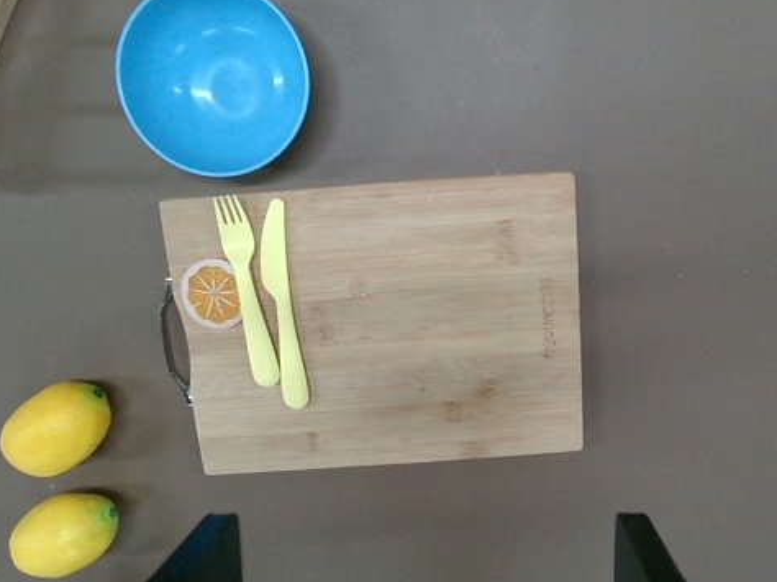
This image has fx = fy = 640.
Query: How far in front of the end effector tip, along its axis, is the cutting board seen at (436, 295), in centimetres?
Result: Estimated 35.4 cm.
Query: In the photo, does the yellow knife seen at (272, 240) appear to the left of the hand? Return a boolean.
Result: True
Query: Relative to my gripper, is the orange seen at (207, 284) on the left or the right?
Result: Left, no doubt.
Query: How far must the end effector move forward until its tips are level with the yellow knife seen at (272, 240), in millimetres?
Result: About 344 mm along the axis.
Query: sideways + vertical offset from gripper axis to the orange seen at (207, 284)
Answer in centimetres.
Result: Move the gripper 20.0 cm left and 3.4 cm up.
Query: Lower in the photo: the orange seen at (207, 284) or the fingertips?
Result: The fingertips are lower in the photo.
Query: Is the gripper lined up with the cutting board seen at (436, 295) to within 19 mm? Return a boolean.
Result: False
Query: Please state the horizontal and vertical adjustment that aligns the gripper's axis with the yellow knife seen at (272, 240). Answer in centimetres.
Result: Go 14.5 cm left and 7.0 cm up.
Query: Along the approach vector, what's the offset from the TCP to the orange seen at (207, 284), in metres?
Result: Roughly 0.347 m ahead of the tips.
